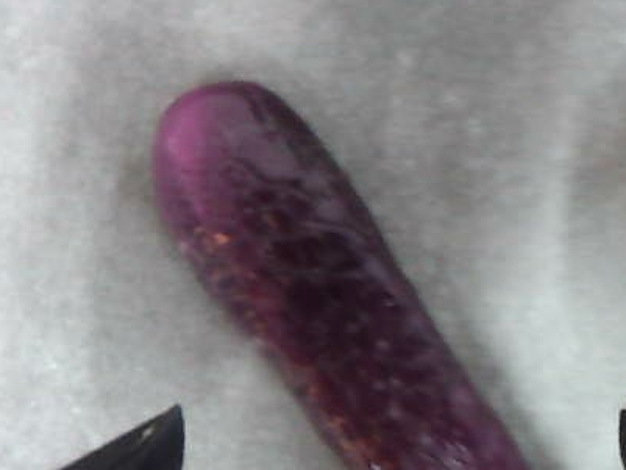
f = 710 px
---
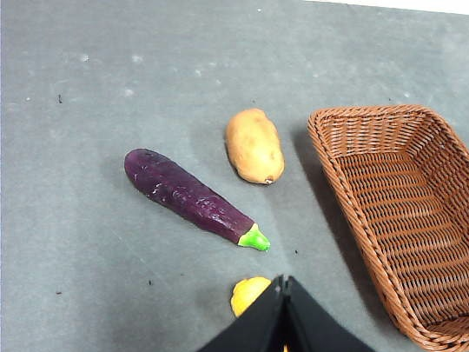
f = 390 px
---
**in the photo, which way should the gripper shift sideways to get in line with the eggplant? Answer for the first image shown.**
Left

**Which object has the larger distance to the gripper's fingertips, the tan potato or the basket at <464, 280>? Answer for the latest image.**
The basket

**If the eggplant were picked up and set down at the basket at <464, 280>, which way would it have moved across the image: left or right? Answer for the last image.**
Right

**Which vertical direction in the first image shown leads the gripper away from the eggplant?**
Down

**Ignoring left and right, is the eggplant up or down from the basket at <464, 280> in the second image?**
Up

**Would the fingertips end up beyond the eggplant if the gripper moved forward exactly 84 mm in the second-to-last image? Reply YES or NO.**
YES

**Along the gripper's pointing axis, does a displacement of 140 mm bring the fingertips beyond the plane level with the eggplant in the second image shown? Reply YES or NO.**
NO

